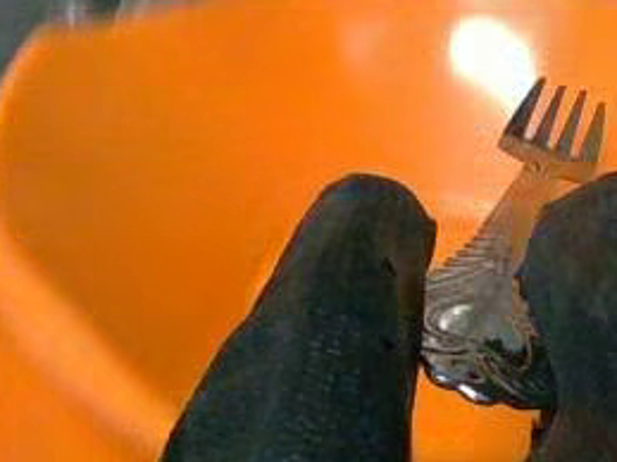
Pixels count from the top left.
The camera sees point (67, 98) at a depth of 9.1 inches.
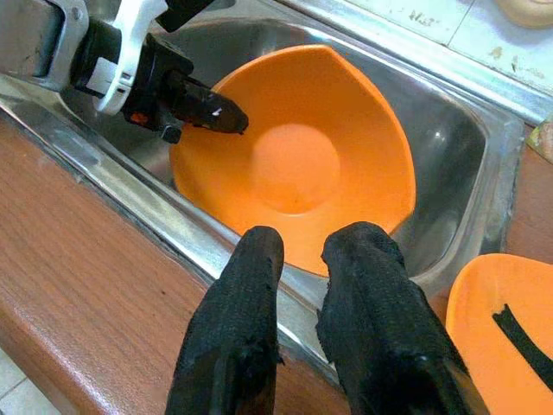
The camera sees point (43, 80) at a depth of 8.4 inches.
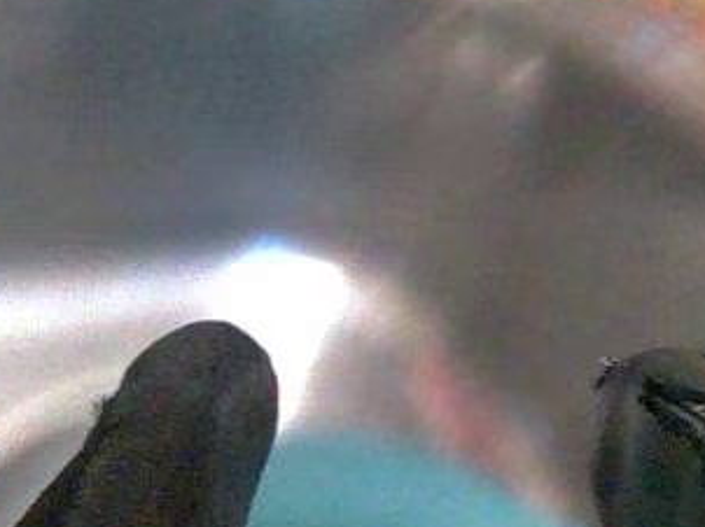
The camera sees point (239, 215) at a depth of 13.7 inches.
